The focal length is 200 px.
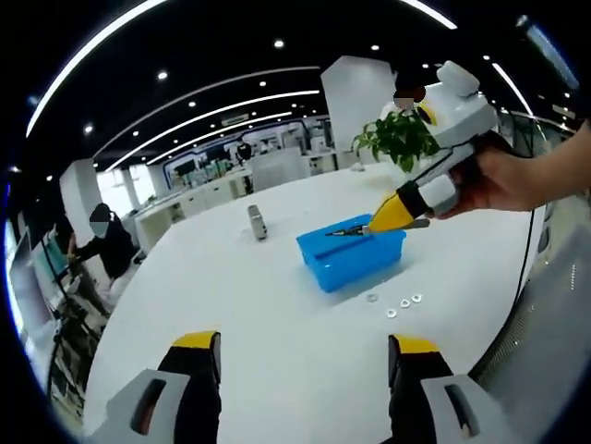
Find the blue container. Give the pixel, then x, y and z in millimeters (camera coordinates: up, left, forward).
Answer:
[355, 268], at (-45, -76, 297)

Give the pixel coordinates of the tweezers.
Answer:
[351, 230]

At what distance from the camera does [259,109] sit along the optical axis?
13.906 ft

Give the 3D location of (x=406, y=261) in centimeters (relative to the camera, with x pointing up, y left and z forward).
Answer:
(-3.9, -18.1, 32.2)

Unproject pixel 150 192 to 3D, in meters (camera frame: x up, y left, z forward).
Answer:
(1.328, 4.438, 4.104)

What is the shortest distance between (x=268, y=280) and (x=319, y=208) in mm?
348

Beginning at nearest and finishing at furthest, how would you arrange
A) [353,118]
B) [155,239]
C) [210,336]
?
[210,336], [155,239], [353,118]

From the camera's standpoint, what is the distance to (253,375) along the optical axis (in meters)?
0.20

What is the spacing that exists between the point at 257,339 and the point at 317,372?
0.10 m

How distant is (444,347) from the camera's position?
16.6cm

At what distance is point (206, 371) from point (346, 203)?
621 mm

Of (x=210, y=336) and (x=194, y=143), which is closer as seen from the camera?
(x=210, y=336)

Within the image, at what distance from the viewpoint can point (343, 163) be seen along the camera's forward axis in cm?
333.2

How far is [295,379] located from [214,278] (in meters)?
0.30

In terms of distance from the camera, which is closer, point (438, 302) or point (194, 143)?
point (438, 302)

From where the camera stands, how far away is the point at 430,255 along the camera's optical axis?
1.038 ft

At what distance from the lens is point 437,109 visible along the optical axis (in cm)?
11.6

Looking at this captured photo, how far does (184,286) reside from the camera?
39.3cm

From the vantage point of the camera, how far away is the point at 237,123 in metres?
4.31
